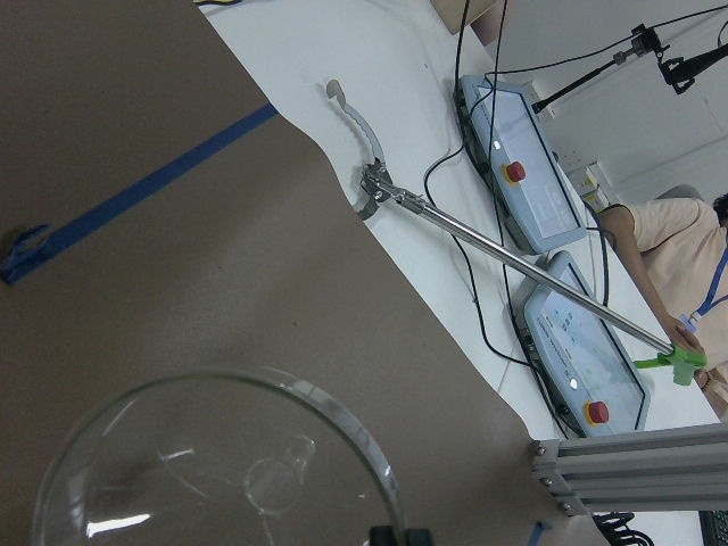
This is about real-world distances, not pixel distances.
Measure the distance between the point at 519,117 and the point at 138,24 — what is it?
681 mm

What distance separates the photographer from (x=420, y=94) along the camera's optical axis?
29.33 inches

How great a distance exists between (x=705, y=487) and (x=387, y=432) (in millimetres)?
228

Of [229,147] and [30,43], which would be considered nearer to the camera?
[30,43]

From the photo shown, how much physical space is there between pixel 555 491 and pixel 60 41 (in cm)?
48.9

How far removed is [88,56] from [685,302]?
1.396 meters

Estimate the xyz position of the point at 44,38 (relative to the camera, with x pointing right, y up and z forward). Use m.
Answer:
(-0.176, 0.131, 0.289)

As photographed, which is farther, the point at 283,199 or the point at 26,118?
the point at 283,199

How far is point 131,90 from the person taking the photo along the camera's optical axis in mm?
315

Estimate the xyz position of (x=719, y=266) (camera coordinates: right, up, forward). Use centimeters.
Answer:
(89.8, 2.1, 132.9)

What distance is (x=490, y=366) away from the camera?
2.136 feet

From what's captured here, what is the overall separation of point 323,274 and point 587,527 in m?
0.350

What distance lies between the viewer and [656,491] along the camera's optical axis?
0.399 metres

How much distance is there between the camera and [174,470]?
233mm

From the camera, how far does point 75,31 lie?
302 mm

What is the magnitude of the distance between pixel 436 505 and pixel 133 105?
329 mm

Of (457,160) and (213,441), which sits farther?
(457,160)

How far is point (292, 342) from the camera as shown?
33.5cm

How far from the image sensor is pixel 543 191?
84.4 centimetres

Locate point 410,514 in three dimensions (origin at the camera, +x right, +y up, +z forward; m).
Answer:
(0.031, -0.161, 0.354)

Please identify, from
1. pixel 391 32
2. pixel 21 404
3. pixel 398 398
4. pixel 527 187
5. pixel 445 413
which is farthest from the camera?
pixel 527 187

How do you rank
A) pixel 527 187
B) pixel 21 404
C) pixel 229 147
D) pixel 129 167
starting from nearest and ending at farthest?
pixel 21 404, pixel 129 167, pixel 229 147, pixel 527 187

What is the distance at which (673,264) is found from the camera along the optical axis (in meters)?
1.319
